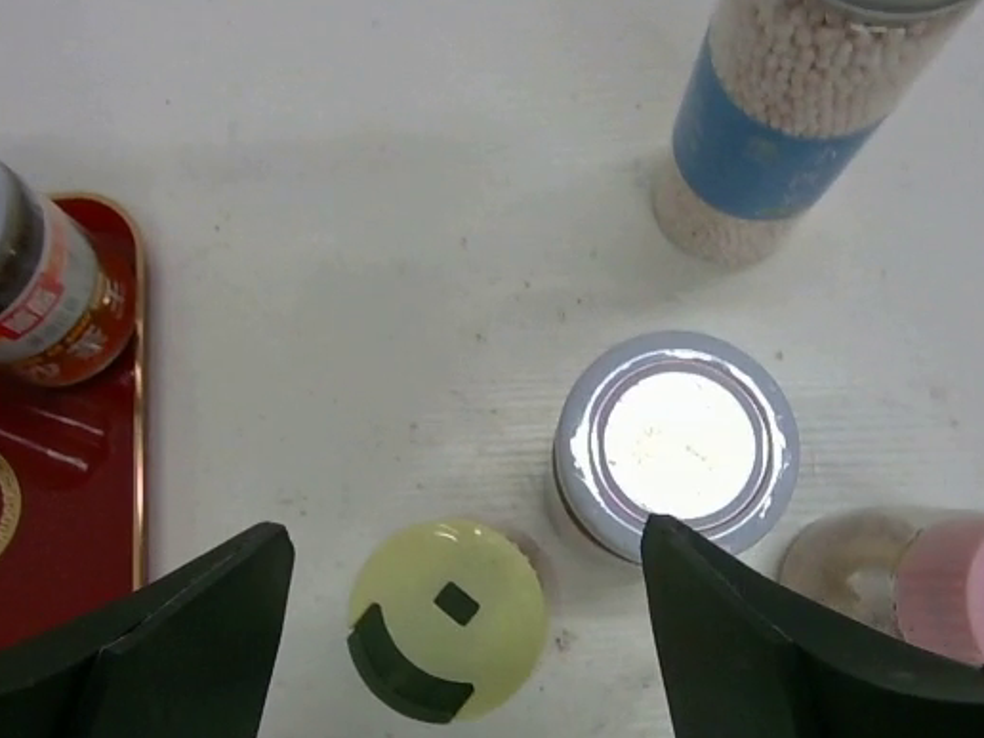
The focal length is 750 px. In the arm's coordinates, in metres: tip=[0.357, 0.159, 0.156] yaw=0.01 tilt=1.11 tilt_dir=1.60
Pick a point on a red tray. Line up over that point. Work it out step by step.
Red tray: pixel (42, 462)
Where the gripper would land: (477, 551)
Offset right in the picture ≈ -0.179 m
Offset up in the picture ≈ 0.047 m
Picture right, in the arm's axes = (cos(yaw), sin(yaw)) = (cos(0.01), sin(0.01)) = (1.000, 0.010)
Picture up, in the arm's axes = (-sin(yaw), cos(yaw)) = (-0.010, 1.000)
Move = offset right × picture right + offset up × picture up = -0.179 × (1.000, 0.010) + 0.047 × (-0.010, 1.000) = (-0.179, 0.045) m
New position = tip + move = (0.357, 0.159) + (-0.179, 0.045) = (0.178, 0.204) m
Length of the move = √((-0.179)² + 0.045²) = 0.185 m
Lined up already (within 0.02 m)? 0.185 ≥ 0.02, so no
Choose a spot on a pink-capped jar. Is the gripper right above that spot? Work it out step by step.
Pink-capped jar: pixel (975, 586)
Where the gripper would land: (477, 551)
Offset right in the picture ≈ 0.114 m
Offset up in the picture ≈ -0.011 m
Picture right, in the arm's axes = (cos(yaw), sin(yaw)) = (cos(0.01), sin(0.01)) = (1.000, 0.010)
Picture up, in the arm's axes = (-sin(yaw), cos(yaw)) = (-0.010, 1.000)
Move = offset right × picture right + offset up × picture up = 0.114 × (1.000, 0.010) + (-0.011) × (-0.010, 1.000) = (0.114, -0.010) m
New position = tip + move = (0.357, 0.159) + (0.114, -0.010) = (0.471, 0.149) m
Length of the move = √(0.114² + (-0.010)²) = 0.114 m
Lined up (within 0.02 m)? 0.114 ≥ 0.02, so no
